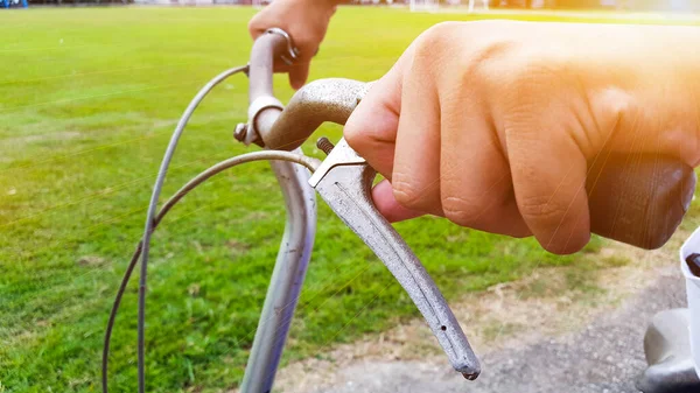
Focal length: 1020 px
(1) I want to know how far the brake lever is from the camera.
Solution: Estimated at 41.6 centimeters.
